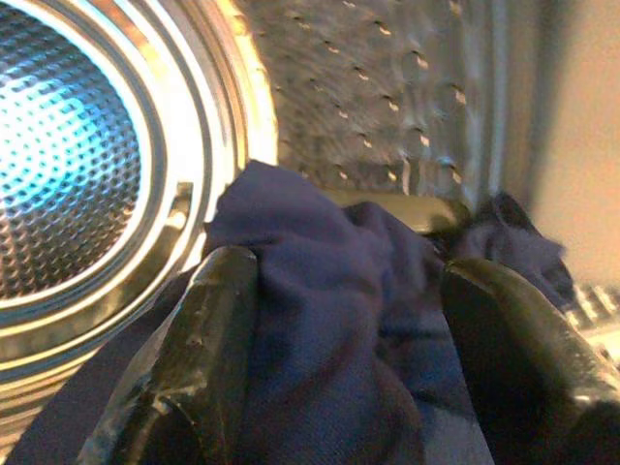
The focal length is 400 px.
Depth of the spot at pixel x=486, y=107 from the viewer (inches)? 9.7
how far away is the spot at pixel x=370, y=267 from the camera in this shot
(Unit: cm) 11.3
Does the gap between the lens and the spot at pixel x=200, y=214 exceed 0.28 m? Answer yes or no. Yes
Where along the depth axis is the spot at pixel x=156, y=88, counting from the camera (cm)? 48.2
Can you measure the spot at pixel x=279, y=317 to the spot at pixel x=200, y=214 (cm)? 47.1
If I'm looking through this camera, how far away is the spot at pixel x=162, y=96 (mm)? 488
